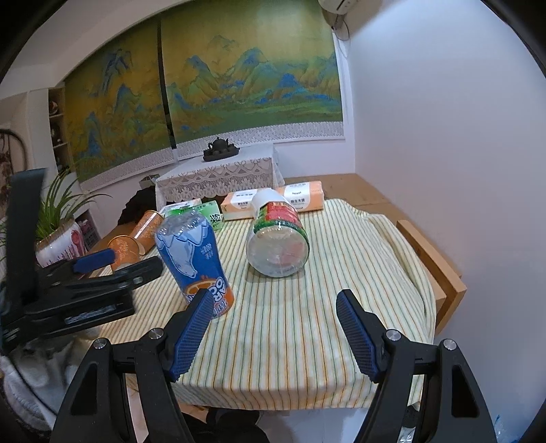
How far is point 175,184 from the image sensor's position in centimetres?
111.9

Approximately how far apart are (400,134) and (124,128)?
7.438ft

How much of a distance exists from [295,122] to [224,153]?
2.380ft

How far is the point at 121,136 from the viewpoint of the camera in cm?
149.2

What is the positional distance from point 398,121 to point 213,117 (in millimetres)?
1405

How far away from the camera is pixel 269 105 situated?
4.861 ft

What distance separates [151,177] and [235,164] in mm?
1143

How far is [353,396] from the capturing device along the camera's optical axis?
0.530 ft

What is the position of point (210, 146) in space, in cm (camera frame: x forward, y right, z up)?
(124.4, -42.0, 58.6)

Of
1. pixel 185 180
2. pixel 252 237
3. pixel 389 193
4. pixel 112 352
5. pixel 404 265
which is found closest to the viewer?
pixel 112 352

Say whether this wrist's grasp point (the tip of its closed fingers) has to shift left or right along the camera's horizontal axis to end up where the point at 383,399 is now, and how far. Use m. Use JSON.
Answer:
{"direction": "right", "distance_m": 0.032}

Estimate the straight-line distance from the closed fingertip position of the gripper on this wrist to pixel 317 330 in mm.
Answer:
122

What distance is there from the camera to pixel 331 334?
20.9 centimetres

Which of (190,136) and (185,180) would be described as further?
(190,136)

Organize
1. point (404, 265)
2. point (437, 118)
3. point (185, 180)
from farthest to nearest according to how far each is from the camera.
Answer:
point (185, 180)
point (437, 118)
point (404, 265)

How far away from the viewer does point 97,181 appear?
5.592 feet

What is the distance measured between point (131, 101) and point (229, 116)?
101.8 centimetres

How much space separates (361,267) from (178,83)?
195.0 cm

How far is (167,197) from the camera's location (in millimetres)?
1160

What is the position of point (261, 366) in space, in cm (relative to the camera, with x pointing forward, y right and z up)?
(18.6, -1.3, -13.4)

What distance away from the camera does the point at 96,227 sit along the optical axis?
6.599ft

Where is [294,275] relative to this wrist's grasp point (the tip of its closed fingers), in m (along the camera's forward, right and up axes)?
(0.174, 0.028, -0.020)

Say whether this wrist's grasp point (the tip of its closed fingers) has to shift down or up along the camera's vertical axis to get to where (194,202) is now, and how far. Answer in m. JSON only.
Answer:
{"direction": "up", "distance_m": 0.122}

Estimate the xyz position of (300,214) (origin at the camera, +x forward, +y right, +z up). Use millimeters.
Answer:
(457, 56, 48)

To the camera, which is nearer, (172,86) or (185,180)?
(185,180)

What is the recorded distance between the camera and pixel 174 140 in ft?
5.245

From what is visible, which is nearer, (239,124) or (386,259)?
(386,259)
